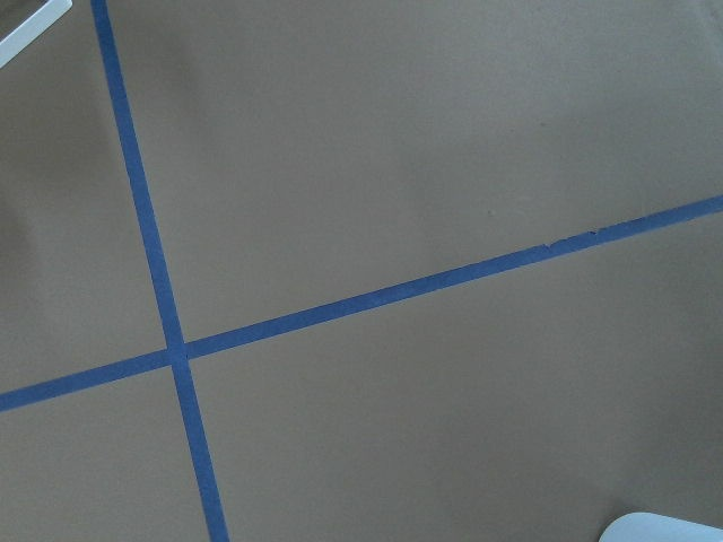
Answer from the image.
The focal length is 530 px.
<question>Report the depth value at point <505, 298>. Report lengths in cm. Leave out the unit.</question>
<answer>32.4</answer>
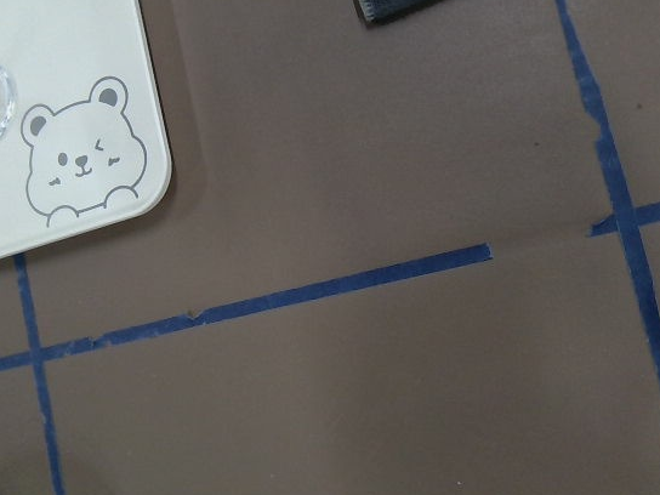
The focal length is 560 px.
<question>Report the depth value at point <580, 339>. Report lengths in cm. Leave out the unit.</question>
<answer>30.6</answer>
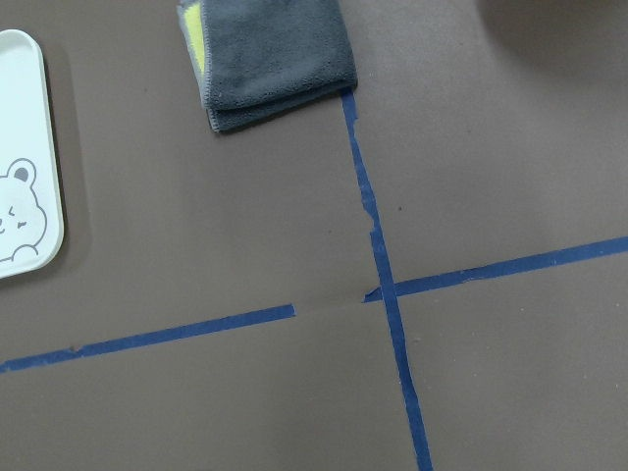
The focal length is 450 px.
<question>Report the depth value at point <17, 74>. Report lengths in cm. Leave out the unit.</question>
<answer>42.1</answer>
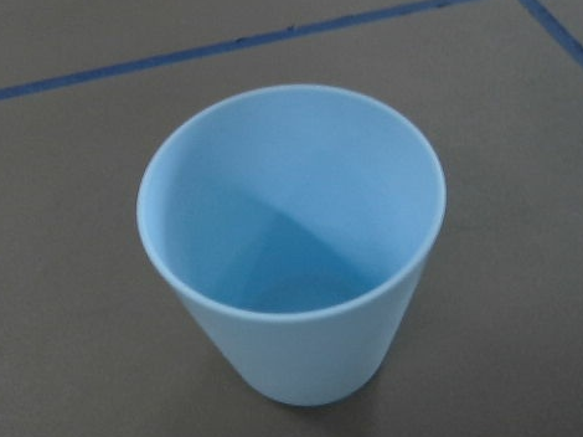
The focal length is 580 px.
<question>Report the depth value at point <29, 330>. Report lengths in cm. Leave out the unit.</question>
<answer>22.4</answer>
